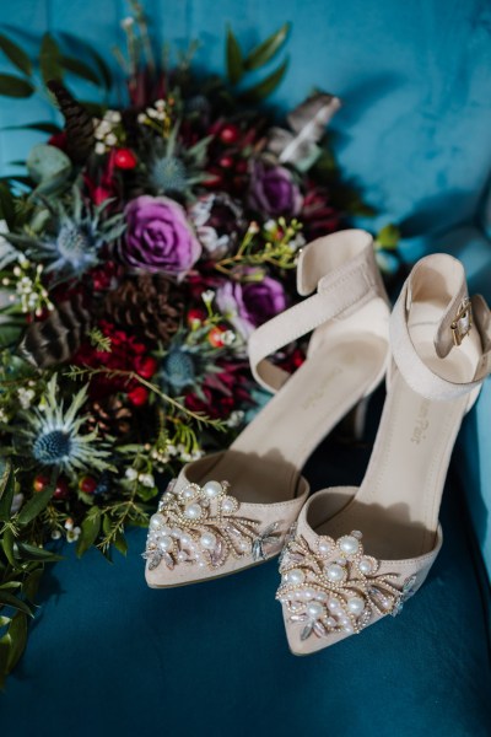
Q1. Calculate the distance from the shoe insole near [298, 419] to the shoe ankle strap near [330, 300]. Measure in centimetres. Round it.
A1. about 8 cm

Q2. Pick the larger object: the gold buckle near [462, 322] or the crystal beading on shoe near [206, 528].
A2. the crystal beading on shoe

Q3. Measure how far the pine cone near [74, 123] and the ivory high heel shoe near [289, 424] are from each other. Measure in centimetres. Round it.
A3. about 21 cm

